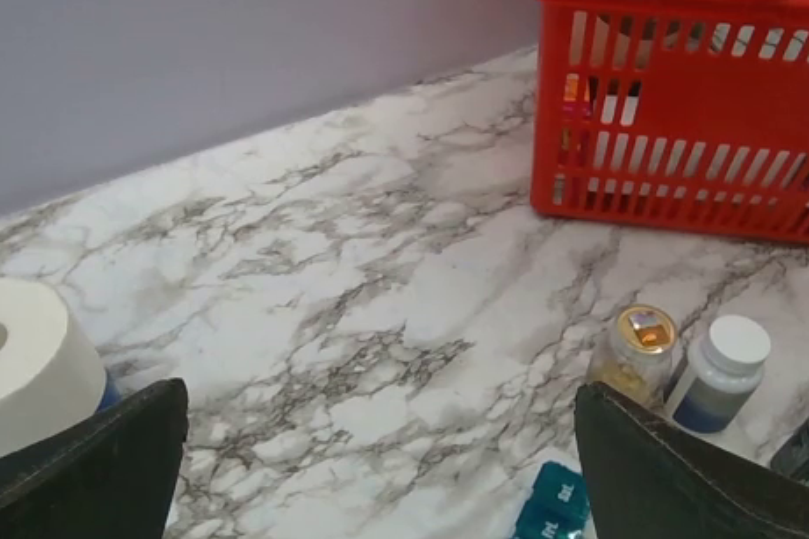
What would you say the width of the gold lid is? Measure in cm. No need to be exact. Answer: Edge to edge, the gold lid spans 4 centimetres.
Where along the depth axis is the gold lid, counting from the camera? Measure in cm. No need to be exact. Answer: The gold lid is at a depth of 43 centimetres.
